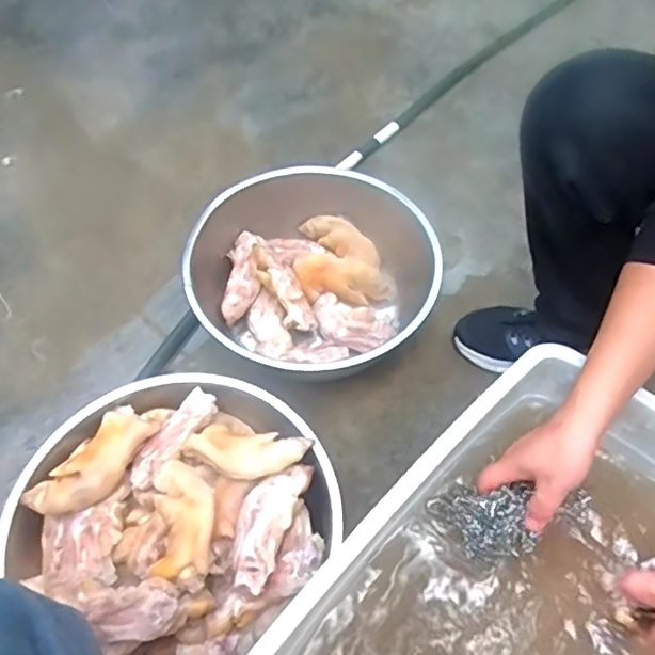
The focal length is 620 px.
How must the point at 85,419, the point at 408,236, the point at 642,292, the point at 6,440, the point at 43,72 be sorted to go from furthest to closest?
the point at 43,72
the point at 408,236
the point at 6,440
the point at 85,419
the point at 642,292

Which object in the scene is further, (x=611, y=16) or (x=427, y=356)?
(x=611, y=16)

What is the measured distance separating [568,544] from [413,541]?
16.0 centimetres

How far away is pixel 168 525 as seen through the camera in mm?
717

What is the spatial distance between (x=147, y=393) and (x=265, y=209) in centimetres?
38.9

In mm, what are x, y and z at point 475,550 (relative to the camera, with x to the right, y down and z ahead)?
(148, 224, 622)

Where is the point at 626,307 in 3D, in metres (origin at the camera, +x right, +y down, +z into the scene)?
(0.287, -0.019, 0.594)

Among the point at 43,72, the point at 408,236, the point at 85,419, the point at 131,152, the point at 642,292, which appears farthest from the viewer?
the point at 43,72

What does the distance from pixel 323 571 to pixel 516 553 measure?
21.2 centimetres

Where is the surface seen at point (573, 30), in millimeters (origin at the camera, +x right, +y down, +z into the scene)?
(557, -673, 1406)

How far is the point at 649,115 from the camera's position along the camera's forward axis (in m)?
0.56

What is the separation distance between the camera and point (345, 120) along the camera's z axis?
127.5cm

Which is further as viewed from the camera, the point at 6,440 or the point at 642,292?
the point at 6,440

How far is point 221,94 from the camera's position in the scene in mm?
1299

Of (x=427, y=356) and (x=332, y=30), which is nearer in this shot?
(x=427, y=356)

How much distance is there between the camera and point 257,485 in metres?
0.74

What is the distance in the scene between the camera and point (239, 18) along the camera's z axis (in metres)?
1.43

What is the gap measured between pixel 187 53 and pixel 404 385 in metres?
0.92

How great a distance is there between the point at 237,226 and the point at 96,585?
58.4 cm

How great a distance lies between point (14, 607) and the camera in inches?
14.82

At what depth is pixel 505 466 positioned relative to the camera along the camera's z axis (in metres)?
0.63

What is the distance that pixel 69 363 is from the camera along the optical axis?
993 mm

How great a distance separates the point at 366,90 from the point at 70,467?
3.160 ft
